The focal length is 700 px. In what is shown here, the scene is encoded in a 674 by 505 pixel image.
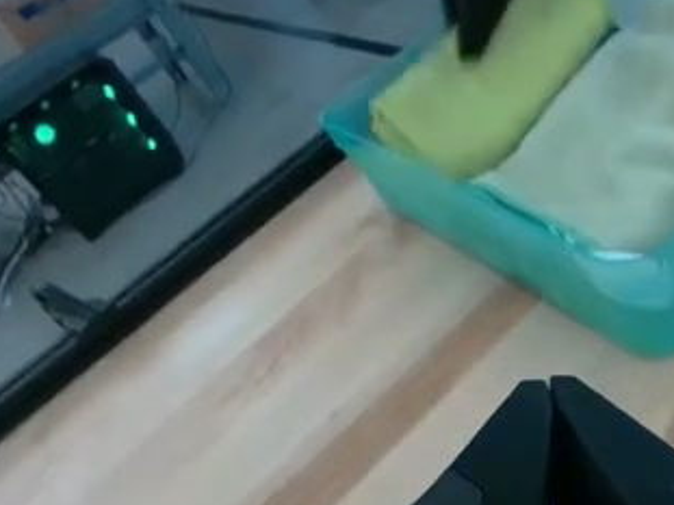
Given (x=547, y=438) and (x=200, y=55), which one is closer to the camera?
(x=547, y=438)

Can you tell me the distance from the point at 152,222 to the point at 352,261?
86.50 inches

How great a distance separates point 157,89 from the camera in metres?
3.211

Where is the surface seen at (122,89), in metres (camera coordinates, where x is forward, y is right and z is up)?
(2.614, -0.711, 0.552)

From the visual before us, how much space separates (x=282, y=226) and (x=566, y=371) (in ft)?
0.808

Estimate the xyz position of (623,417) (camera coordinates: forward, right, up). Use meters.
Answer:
(0.083, 0.036, -0.021)

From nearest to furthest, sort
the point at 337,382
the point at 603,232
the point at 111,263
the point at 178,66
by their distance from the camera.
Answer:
the point at 603,232 → the point at 337,382 → the point at 111,263 → the point at 178,66

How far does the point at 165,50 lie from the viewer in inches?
119.97

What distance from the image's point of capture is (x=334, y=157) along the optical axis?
1.666ft

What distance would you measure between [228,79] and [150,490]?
295.5 cm

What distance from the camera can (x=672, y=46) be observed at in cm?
32.5

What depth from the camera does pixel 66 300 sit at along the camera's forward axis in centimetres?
48.7

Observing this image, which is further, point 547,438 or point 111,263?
point 111,263

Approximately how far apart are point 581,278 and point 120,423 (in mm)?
273

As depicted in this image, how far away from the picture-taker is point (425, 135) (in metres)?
0.360

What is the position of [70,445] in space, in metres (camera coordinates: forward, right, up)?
(0.419, -0.144, -0.108)

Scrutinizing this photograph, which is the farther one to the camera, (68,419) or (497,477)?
(68,419)

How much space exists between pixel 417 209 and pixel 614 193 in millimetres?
118

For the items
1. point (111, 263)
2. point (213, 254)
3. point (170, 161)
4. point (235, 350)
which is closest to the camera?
point (235, 350)

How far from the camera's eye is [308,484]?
0.312 metres

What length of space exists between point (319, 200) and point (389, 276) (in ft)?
0.378

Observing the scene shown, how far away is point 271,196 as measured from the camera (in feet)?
1.622

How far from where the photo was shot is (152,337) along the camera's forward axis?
0.459 metres
